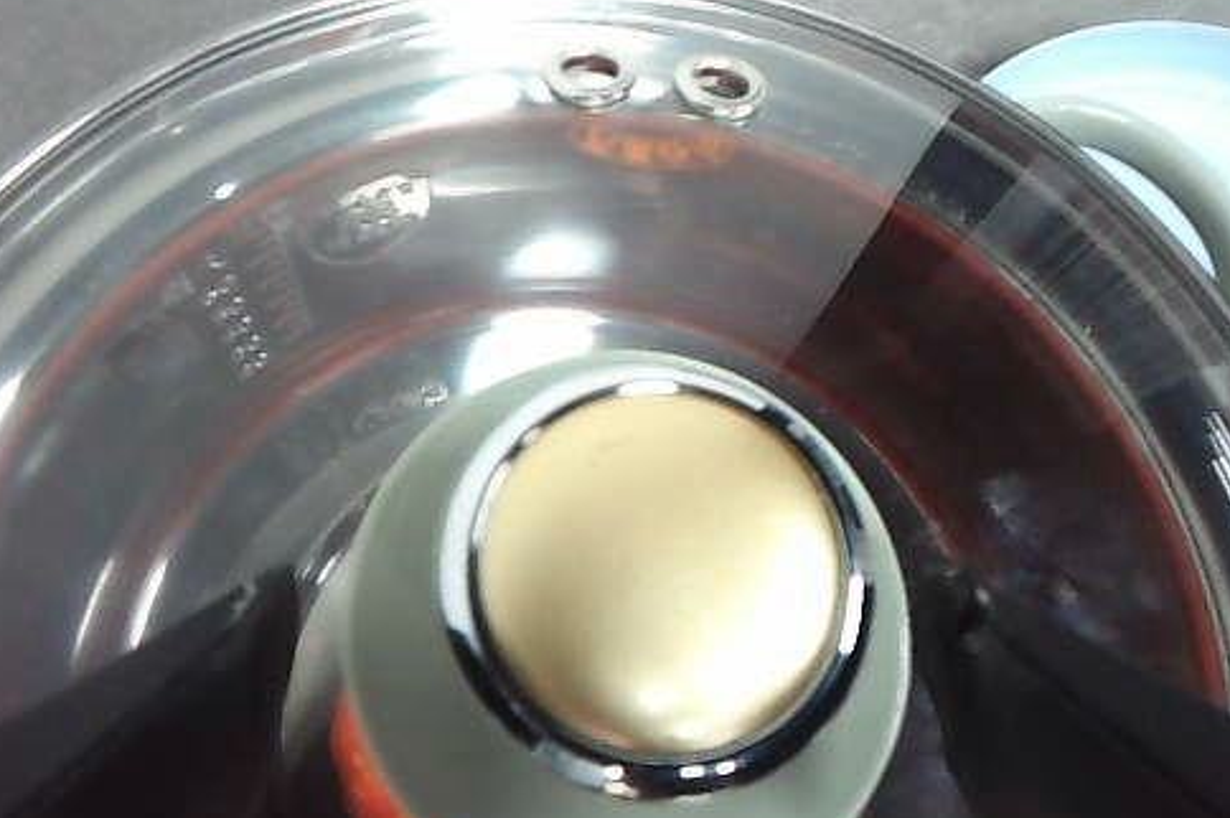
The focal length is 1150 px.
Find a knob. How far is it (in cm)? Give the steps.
Position in the image: (656, 633)
Edge pixels: (532, 441), (794, 704)
Size in pixels = sqrt((794 - 532)^2 + (704 - 441)^2) = 371 px
True size ≈ 3.7 cm
Distance from the camera = focal length * true size / size in pixels = 1150 * 3.7 / 371 = 11.5 cm
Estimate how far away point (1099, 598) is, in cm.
21.3
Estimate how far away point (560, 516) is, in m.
0.12
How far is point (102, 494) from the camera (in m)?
0.20
